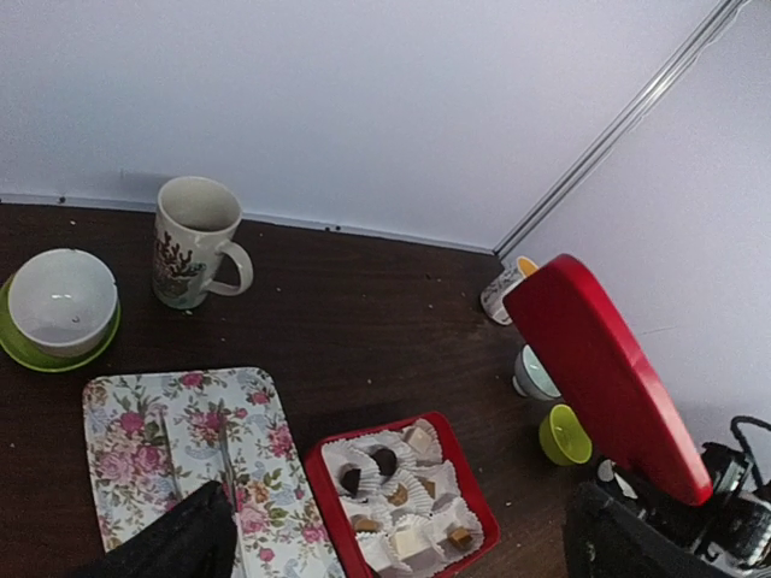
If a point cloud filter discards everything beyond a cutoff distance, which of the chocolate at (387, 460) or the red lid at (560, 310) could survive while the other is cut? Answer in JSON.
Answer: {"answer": "the red lid"}
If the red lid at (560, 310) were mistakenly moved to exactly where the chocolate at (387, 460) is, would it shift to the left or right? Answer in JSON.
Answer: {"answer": "left"}
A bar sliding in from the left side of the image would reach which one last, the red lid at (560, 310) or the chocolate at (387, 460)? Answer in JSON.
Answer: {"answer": "the red lid"}
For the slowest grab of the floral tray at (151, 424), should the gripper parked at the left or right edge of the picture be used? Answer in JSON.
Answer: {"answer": "right"}
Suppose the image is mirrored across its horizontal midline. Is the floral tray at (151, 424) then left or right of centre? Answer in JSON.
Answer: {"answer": "left"}
